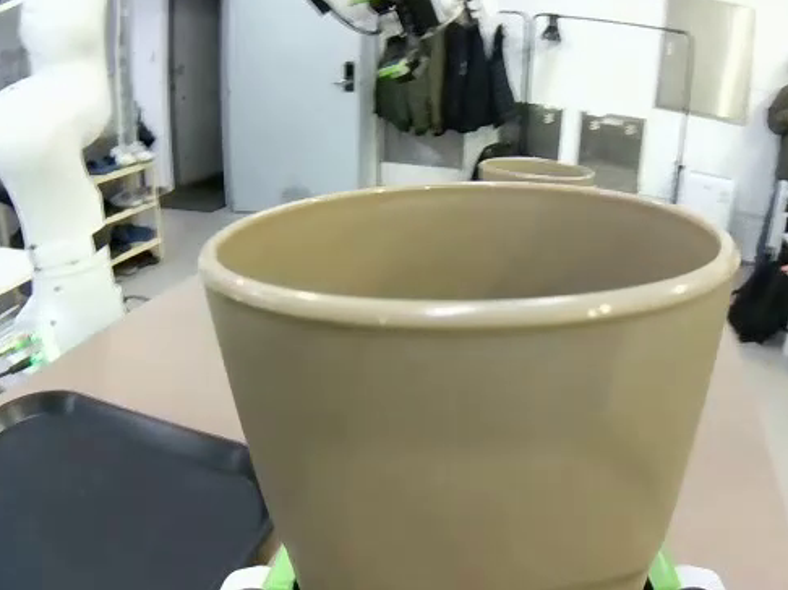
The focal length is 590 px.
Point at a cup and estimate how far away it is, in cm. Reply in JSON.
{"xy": [469, 365], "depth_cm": 5.6}
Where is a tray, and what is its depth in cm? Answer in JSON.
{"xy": [85, 504], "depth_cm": 29.2}
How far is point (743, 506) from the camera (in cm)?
33.0
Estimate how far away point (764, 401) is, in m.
2.106
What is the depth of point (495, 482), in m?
0.063
